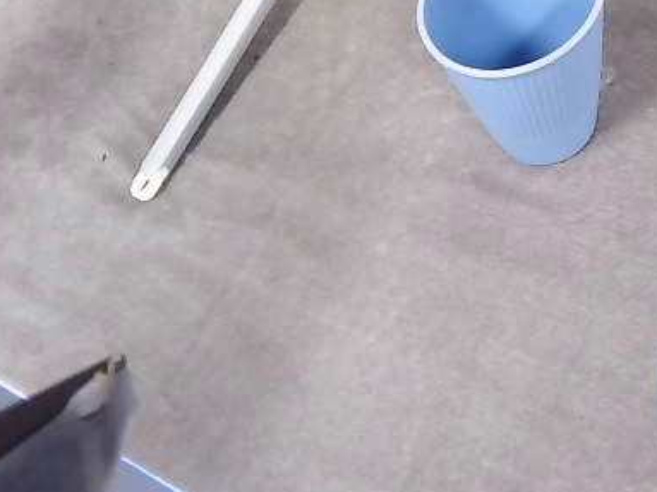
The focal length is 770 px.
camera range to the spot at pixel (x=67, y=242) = 516 millimeters
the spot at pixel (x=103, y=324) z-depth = 481 millimeters
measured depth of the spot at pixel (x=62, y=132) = 557 millimeters
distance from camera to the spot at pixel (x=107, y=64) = 566 millimeters
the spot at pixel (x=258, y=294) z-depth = 448 millimeters
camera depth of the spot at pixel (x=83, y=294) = 495 millimeters
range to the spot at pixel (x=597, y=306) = 370 millimeters
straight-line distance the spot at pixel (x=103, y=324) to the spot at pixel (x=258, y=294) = 101 millimeters
